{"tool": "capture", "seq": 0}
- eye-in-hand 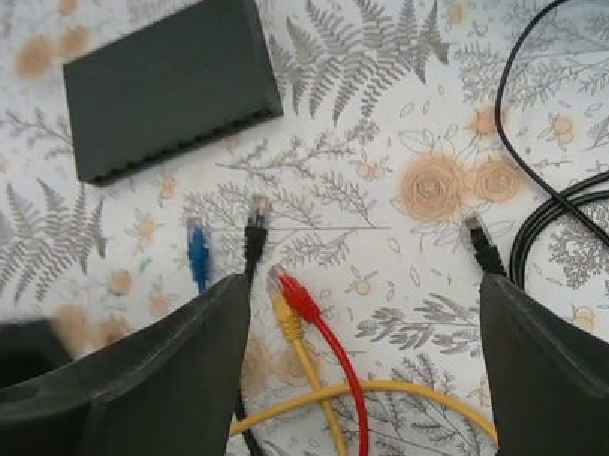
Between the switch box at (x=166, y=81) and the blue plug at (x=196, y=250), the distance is 124 mm.
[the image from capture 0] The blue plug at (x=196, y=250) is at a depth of 414 mm.
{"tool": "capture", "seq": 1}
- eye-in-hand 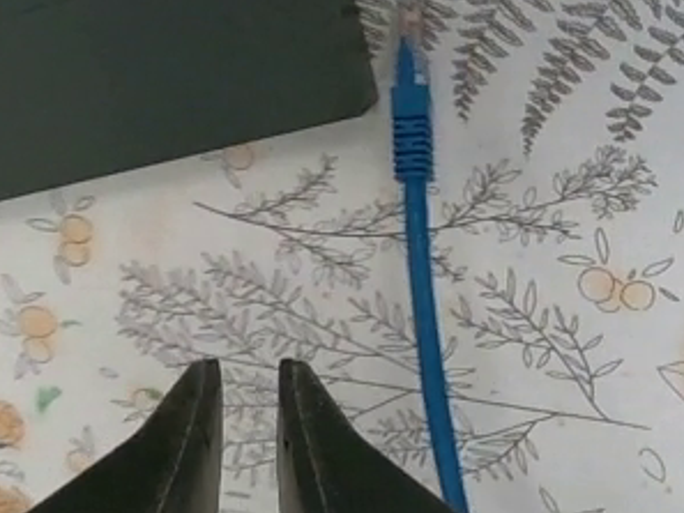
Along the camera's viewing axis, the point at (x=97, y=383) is 285 mm out.
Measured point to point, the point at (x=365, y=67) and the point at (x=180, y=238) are 79 mm apart.
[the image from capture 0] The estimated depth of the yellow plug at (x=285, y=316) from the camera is 383 mm.
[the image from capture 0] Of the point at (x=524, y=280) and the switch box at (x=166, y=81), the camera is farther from the switch box at (x=166, y=81).
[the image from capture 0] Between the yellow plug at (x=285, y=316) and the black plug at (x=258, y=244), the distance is 53 mm.
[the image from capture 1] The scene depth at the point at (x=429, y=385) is 244 mm.
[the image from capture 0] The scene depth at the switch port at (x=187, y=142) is 432 mm.
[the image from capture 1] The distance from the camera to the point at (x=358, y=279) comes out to 255 mm.
